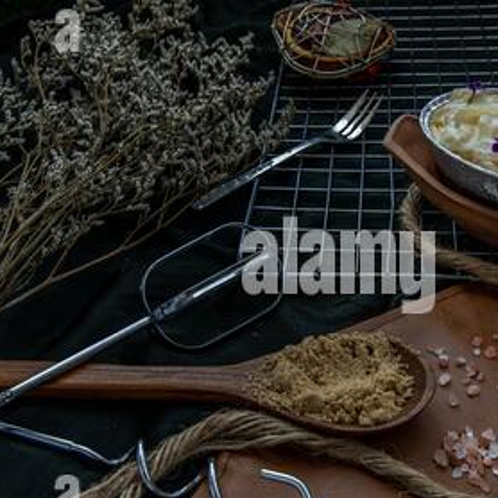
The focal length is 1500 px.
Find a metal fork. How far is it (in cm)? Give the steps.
Pixel: (330, 135)
Opposite edges: (194, 208), (382, 101)
Size in the image = √((382 − 194)² + (208 − 101)²) = 216 px
Actual size ≈ 13.6 cm
Distance = focal length × actual size ÷ size in the image = 1500 × 13.6 ÷ 216 = 94.4 cm
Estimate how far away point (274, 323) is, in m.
0.805
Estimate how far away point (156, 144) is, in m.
0.844
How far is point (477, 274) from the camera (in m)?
0.807
